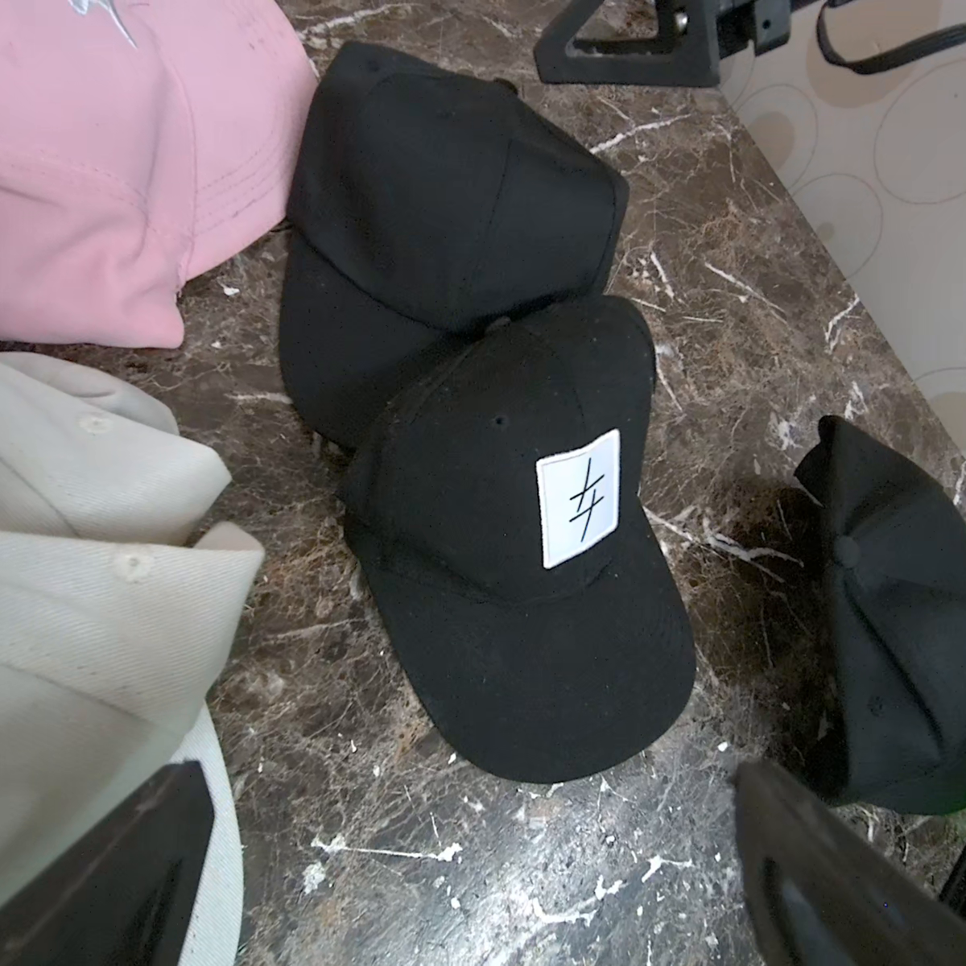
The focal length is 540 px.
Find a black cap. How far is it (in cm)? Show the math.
Location: (497, 531)
Endpoints: (485, 337), (545, 782)
Size in the image = sqrt((545 - 485)**2 + (782 - 337)**2) = 449 px
Physical size ~ 19.7 cm
Depth = focal length * physical size / size in the image = 540 * 19.7 / 449 = 23.7 cm
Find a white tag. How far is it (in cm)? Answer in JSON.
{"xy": [578, 477], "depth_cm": 23.9}
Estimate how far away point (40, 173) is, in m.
0.19
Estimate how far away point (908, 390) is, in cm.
49.5
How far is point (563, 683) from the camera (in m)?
0.27
